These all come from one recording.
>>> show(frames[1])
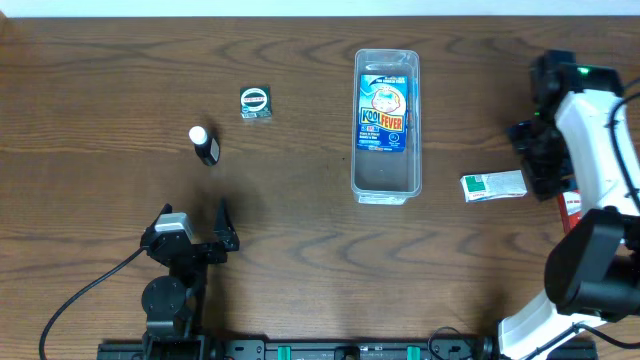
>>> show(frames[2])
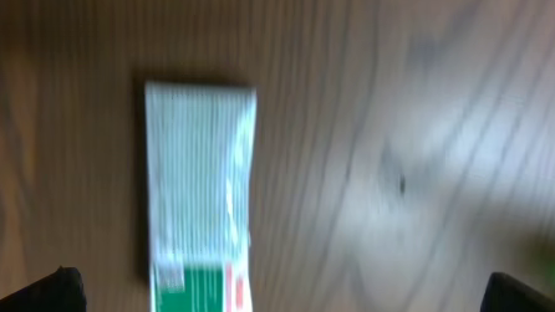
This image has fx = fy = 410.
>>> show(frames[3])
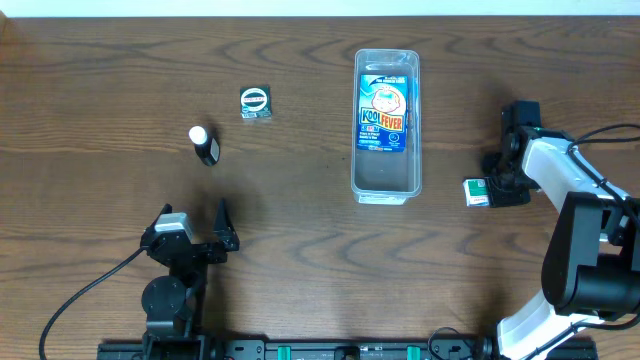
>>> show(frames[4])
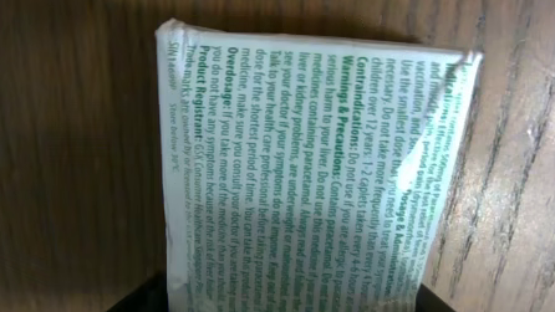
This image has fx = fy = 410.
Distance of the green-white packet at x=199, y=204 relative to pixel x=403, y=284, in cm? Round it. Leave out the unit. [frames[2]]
15

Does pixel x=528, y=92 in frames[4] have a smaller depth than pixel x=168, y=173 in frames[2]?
yes

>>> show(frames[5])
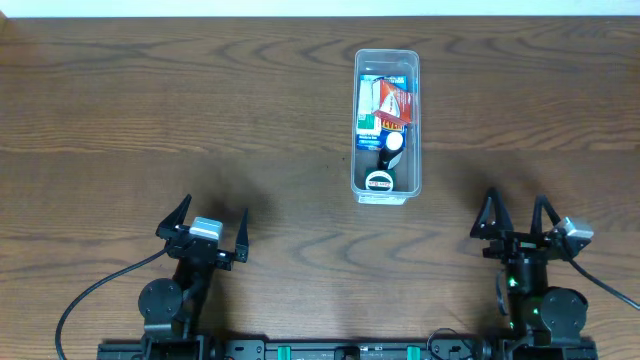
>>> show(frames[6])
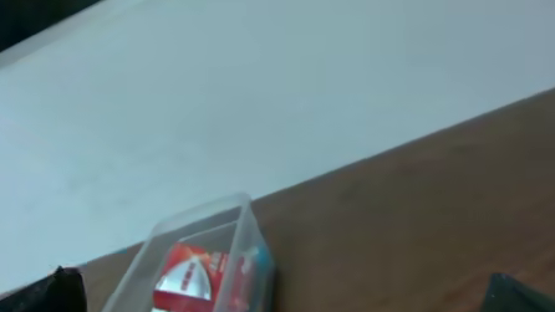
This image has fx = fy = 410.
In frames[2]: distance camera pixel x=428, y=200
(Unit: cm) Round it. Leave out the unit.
24

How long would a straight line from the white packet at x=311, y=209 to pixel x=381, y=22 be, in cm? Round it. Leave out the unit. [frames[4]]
4

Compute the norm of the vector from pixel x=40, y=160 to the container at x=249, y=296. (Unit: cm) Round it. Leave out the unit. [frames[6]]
47

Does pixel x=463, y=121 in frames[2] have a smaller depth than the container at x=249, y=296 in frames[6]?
yes

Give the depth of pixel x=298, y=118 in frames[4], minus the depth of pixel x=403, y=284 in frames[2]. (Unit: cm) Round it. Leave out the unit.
-18

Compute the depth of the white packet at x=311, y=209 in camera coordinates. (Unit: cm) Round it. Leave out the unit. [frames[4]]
7

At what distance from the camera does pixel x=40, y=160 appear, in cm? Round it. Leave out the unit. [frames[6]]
66

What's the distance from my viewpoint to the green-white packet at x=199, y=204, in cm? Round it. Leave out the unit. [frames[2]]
19

